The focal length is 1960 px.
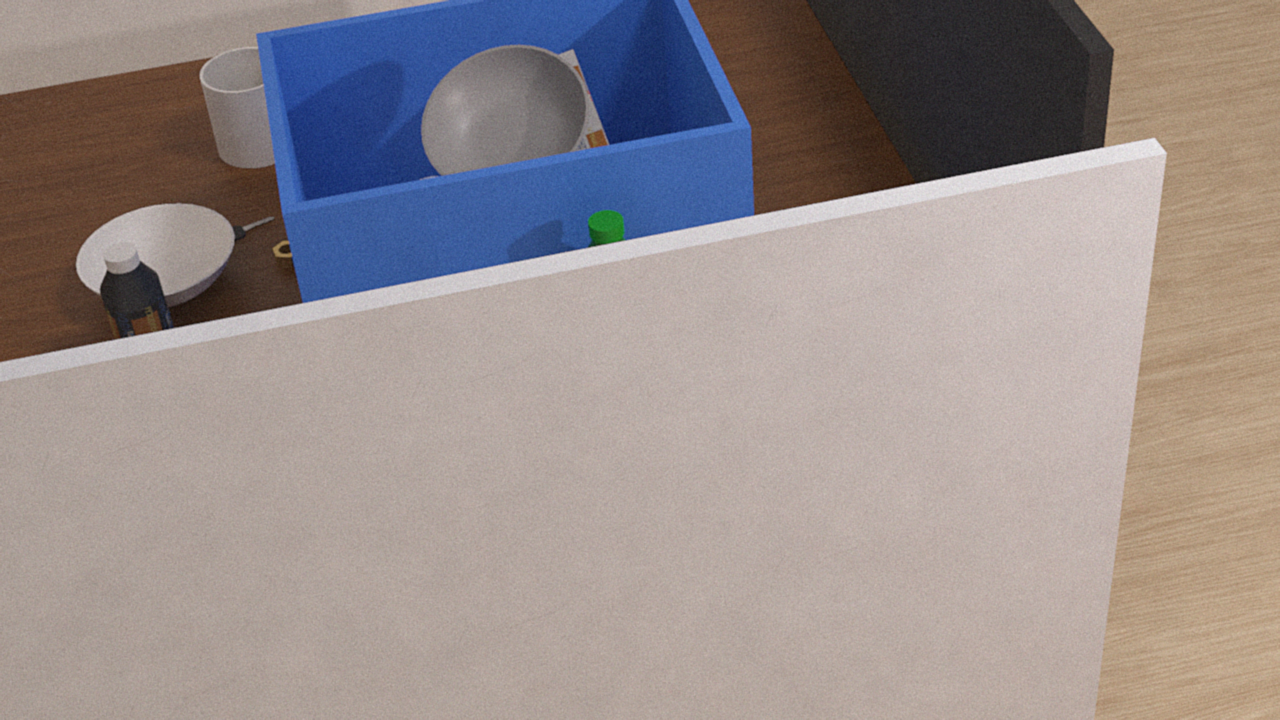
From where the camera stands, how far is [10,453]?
1.32 metres

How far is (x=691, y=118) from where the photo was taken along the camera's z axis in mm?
1873

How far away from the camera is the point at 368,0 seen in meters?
2.33

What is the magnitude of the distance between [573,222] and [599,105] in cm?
30.7

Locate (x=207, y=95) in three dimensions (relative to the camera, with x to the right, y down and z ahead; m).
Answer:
(-0.447, -0.273, 2.029)

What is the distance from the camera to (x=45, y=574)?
1394 mm

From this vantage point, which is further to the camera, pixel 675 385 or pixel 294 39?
pixel 294 39

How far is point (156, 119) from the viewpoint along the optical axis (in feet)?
7.06

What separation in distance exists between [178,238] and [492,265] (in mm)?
420

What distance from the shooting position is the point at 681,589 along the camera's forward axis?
155.5 centimetres

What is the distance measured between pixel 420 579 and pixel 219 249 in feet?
1.90

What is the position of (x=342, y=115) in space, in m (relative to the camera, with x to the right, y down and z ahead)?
(-0.289, -0.238, 1.908)

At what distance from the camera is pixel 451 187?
1.64 meters

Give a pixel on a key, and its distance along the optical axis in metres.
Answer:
[243, 230], 1.978 metres

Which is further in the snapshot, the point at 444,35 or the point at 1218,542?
the point at 1218,542

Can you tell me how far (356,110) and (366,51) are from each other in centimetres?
6.6

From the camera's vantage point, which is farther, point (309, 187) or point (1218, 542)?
point (1218, 542)

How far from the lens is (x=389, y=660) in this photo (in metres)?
1.53
